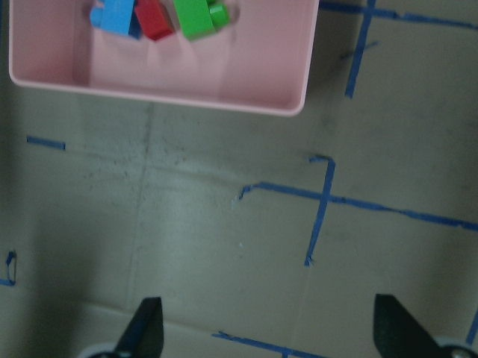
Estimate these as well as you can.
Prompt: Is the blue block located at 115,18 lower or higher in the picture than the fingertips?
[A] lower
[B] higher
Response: B

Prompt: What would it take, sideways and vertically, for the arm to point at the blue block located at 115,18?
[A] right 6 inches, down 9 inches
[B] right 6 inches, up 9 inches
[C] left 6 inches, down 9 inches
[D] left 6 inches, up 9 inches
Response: D

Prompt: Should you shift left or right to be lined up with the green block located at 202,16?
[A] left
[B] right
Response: A

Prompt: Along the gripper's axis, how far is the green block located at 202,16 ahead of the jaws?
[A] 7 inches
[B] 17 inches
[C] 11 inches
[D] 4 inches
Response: C

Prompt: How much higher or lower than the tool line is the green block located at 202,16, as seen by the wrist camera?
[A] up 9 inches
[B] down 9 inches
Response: A

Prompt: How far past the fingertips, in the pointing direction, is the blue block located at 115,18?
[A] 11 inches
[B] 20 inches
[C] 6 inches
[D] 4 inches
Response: A

